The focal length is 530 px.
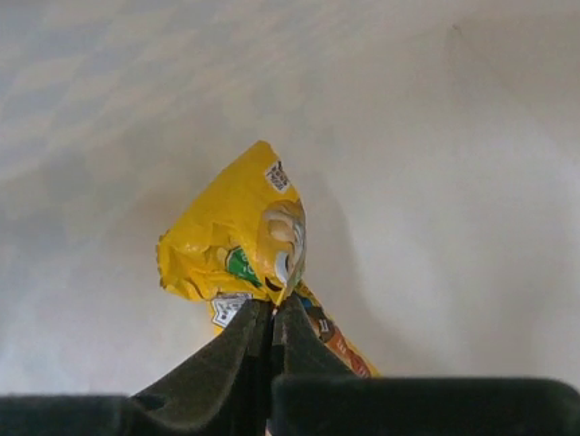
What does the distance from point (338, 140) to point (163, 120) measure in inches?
3.03

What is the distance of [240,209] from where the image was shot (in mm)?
135

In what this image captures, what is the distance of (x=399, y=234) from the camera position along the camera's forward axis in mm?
239

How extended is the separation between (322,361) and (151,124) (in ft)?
0.541

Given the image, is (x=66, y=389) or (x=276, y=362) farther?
(x=66, y=389)

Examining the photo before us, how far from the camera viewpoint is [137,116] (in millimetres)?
229

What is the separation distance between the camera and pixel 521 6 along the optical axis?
257 millimetres

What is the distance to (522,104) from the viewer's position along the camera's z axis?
0.252m

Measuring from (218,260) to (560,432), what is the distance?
10.7 cm

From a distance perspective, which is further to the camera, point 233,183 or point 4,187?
point 4,187

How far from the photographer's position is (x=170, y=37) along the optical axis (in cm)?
23.3

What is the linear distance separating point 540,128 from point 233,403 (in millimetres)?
230

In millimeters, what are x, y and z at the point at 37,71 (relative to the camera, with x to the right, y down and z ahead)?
(-101, -58, 214)

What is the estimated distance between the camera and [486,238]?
244 mm

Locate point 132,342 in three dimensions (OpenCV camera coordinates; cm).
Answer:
(-6.6, 5.2, 22.1)

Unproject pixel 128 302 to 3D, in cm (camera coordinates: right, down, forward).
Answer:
(-6.8, 3.5, 22.2)

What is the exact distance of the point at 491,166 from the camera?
248 millimetres

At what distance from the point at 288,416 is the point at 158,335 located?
7.92 inches

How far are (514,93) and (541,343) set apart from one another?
4.69 inches

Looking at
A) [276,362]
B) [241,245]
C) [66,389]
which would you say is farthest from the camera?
[66,389]

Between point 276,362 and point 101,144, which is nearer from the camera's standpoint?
point 276,362

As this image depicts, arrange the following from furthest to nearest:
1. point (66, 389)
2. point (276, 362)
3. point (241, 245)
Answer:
point (66, 389)
point (241, 245)
point (276, 362)

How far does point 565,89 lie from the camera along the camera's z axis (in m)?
0.256
